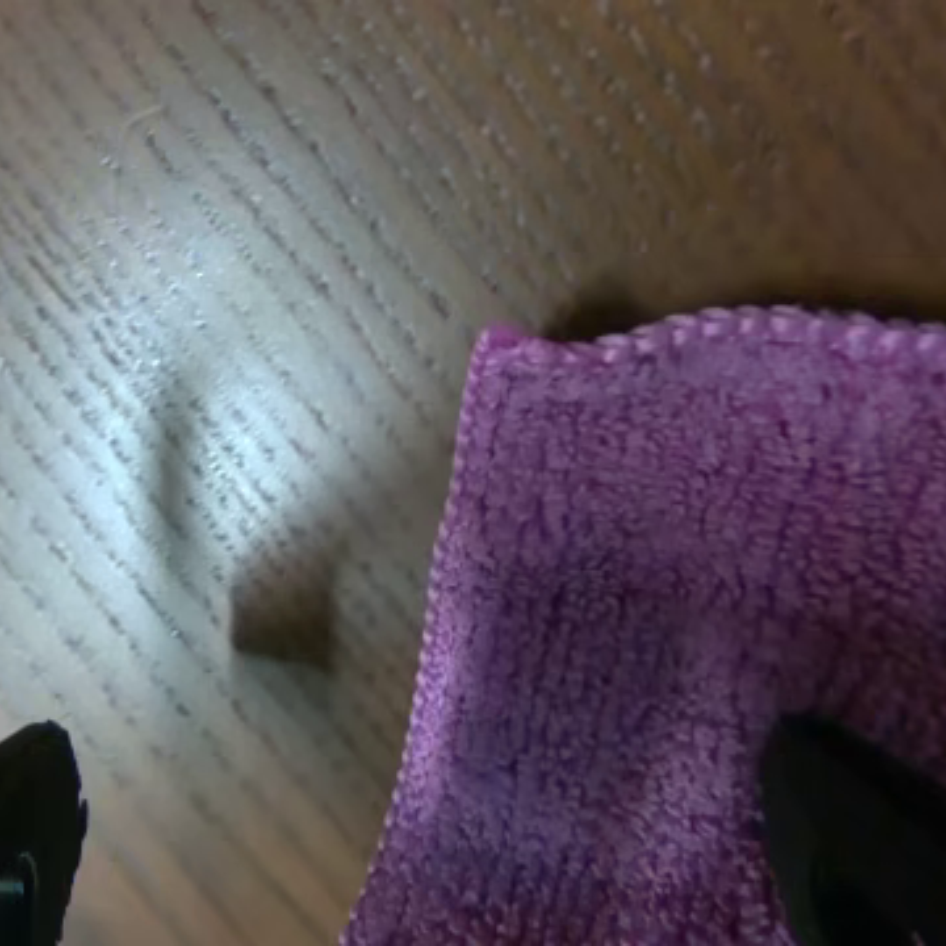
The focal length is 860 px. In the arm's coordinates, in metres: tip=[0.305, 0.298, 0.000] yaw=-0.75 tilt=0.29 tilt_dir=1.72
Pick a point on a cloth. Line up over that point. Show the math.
Cloth: pixel (881, 526)
Spot straight below the gripper: (417, 747)
Gap right in the image: about 0.046 m
Gap up in the image: about 0.032 m
Image right, in the arm's axes = (cos(yaw), sin(yaw)) = (cos(-0.75), sin(-0.75)) = (0.732, -0.682)
Image up, in the arm's axes = (-sin(yaw), cos(yaw)) = (0.682, 0.732)
Move = gap right * image right + gap up * image up = 0.046 * (0.732, -0.682) + 0.032 * (0.682, 0.732) = (0.055, -0.008) m
Goal = tip + move = (0.305, 0.298) + (0.055, -0.008) = (0.360, 0.290) m
Distance to move = sqrt(0.055^2 + (-0.008)^2) = 0.056 m
Lined up to begin with (within 0.02 m)? 0.056 >= 0.02, so no
